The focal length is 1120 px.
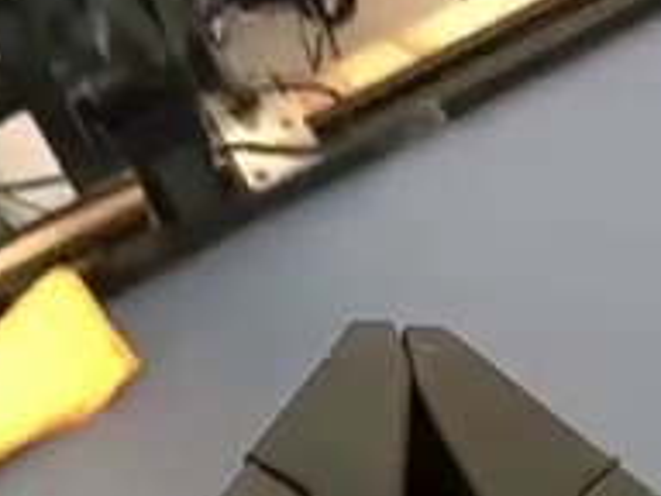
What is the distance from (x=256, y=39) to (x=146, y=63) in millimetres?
86

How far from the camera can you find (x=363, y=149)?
771 mm

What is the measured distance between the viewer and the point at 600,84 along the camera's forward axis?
747mm

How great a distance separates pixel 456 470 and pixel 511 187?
0.61 metres

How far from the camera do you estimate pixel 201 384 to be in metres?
0.62

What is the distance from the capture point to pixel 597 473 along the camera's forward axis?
7.5 centimetres

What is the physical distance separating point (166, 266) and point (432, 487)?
0.67 meters

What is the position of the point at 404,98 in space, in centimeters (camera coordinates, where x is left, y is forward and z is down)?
(-5.2, 80.1, -10.9)

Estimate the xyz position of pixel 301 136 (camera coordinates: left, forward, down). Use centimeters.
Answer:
(2.2, 79.1, -8.0)

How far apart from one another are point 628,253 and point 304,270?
0.20 meters

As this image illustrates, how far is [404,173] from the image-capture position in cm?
74.5

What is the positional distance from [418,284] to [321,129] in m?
0.21

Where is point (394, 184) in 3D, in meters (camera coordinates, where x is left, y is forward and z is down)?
(-0.041, 0.739, -0.043)

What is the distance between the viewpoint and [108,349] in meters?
0.63

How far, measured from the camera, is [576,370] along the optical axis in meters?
0.51

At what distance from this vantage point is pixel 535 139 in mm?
717

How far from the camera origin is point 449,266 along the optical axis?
627 millimetres
